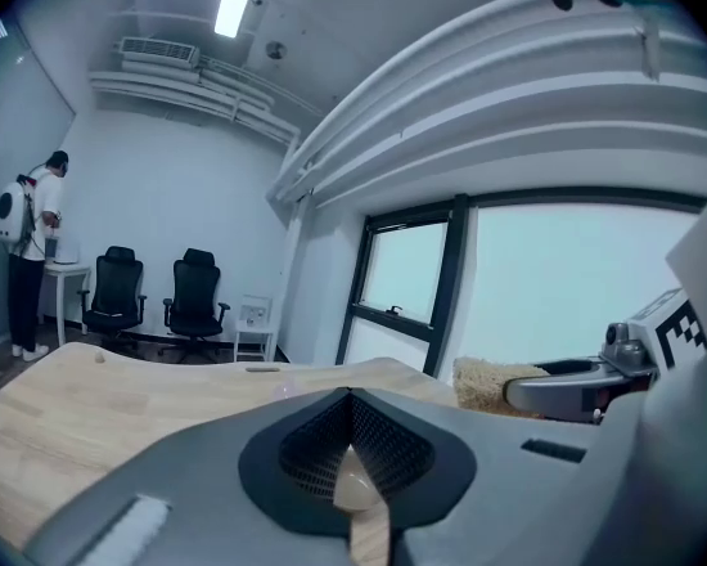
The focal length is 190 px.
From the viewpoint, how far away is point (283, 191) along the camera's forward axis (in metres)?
2.193

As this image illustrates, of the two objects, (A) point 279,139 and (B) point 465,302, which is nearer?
(B) point 465,302

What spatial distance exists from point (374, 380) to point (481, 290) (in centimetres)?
81.9

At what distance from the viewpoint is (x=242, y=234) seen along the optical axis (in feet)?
7.067

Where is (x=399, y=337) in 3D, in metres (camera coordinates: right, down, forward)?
(0.343, 0.408, 1.397)

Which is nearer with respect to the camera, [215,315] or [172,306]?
[172,306]

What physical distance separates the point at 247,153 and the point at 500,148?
103.97 inches

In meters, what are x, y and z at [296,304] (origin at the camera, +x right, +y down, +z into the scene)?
(-0.673, 0.247, 2.211)

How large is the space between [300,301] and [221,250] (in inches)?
44.44

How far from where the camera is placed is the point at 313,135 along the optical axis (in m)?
1.147

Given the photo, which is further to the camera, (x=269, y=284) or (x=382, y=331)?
(x=269, y=284)

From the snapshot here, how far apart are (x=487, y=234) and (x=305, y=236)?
6.274 ft

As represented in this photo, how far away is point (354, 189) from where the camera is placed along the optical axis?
167.2 cm

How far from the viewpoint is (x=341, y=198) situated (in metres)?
1.836

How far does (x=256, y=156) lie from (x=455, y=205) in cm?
243.1

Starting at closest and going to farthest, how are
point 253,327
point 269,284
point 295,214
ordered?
point 253,327 < point 295,214 < point 269,284

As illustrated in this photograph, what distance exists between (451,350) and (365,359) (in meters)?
0.786

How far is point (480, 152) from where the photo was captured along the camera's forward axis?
0.793 m

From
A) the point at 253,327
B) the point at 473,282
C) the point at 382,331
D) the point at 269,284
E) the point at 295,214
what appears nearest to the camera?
the point at 473,282

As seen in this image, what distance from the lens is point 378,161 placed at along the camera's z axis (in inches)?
52.26

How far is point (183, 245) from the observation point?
1.726 m

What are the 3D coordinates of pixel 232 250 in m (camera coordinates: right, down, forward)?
(-1.450, -0.407, 2.090)

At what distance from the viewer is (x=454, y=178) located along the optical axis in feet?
3.194
